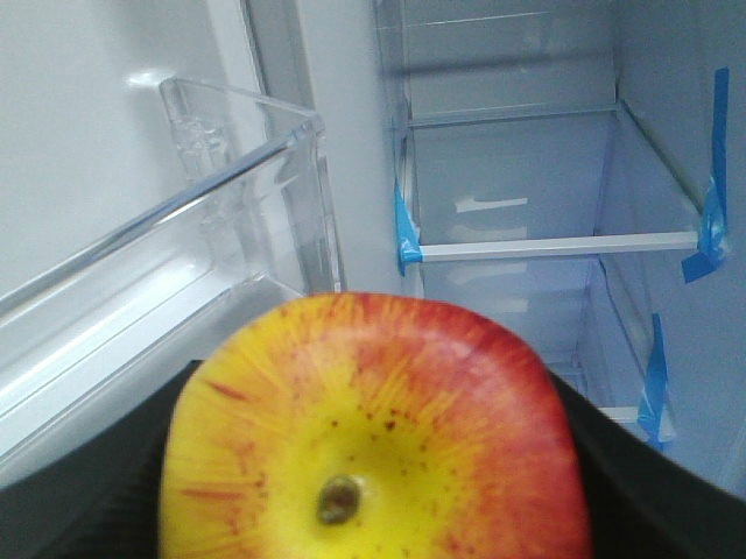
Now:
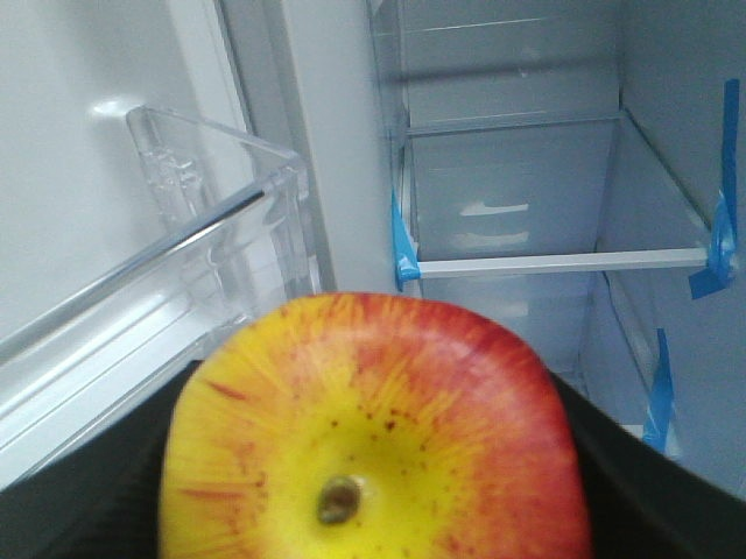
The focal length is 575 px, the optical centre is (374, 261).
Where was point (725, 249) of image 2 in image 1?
[715, 232]
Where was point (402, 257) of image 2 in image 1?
[404, 241]
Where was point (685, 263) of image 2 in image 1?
[678, 246]
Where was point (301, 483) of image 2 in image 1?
moved
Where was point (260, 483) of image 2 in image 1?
on the gripper
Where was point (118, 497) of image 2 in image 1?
on the gripper
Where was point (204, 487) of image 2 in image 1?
on the gripper
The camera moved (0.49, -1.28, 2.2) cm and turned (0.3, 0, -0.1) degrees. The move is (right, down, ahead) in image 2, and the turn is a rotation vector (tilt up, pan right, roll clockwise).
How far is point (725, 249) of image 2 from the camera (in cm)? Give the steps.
In image 1: (715, 232)
Lens distortion: small
With the camera's turn undone = (715, 232) rotated by (-0.3, 0, 0.1) degrees = (715, 236)
Shift in y = 236 − 249 = -13 px
Pixels from centre = 236 − 261 = -25 px
Depth = (focal length × move down − pixels from centre × move ahead) / shift = (575 × (-1.28) − (-25) × 2.2) / (-13) = (-736 − (-55)) / (-13) = -681 / (-13) = 52.4 cm
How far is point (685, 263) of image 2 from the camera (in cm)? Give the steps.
In image 1: (678, 246)
Lens distortion: small
With the camera's turn undone = (678, 246) rotated by (-0.3, 0, 0.1) degrees = (678, 250)
Shift in y = 250 − 263 = -13 px
Pixels from centre = 250 − 261 = -11 px
Depth = (focal length × move down − pixels from centre × move ahead) / shift = (575 × (-1.28) − (-11) × 2.2) / (-13) = (-736 − (-24.2)) / (-13) = -711.8 / (-13) = 54.8 cm
